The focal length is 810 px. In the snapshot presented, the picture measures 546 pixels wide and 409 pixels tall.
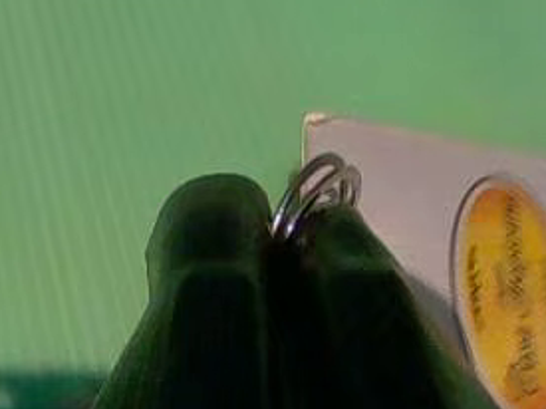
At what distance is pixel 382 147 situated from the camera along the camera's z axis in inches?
5.69

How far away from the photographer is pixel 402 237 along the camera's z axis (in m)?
0.136

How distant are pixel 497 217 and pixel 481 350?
24 millimetres

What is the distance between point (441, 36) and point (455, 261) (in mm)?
48

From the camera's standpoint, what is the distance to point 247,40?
0.157 meters

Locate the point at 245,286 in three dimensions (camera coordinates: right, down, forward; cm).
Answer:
(-0.3, 0.7, 7.4)

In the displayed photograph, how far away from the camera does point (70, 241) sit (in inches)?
5.40

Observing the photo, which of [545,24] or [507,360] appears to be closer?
[507,360]

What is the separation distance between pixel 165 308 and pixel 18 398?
63 mm

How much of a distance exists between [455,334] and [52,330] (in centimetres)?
6.4

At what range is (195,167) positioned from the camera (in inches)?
5.67

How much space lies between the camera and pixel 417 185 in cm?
14.1

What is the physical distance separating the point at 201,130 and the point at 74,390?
5.1 centimetres

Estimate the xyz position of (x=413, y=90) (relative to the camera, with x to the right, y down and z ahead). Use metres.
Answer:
(0.026, -0.021, 0.151)

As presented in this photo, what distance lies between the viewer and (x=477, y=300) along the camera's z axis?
0.430ft

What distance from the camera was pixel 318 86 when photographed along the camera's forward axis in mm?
152

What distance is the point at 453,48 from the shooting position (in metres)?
0.156

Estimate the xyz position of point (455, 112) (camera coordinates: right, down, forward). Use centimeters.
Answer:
(3.3, -1.7, 14.9)
